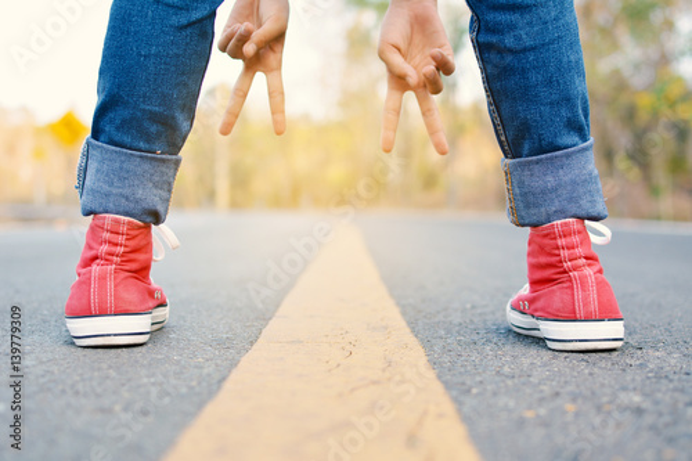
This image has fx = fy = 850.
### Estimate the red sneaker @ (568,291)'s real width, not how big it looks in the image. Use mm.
109 mm

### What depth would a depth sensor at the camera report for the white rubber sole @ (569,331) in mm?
888 mm

